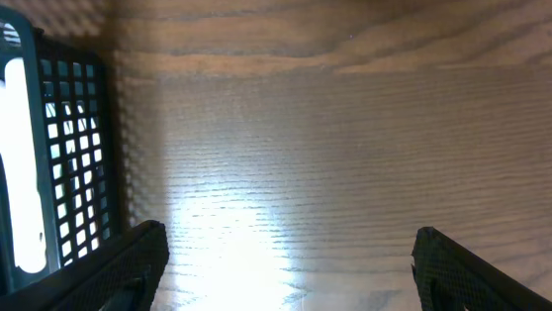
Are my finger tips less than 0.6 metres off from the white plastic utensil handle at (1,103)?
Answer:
Yes.
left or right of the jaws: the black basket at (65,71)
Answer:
Left!
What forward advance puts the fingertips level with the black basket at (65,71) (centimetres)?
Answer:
12.1 centimetres ahead.
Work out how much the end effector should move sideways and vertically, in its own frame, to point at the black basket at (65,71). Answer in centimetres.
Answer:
Shift 13.8 centimetres left and 2.3 centimetres up.
